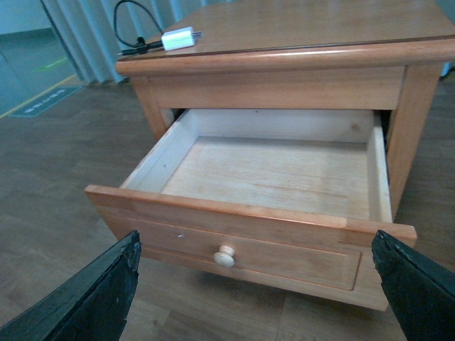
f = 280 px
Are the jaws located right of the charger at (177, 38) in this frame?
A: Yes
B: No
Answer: A
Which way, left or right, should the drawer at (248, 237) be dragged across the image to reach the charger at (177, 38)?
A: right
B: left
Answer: B
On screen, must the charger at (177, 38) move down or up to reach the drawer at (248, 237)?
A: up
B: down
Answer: B
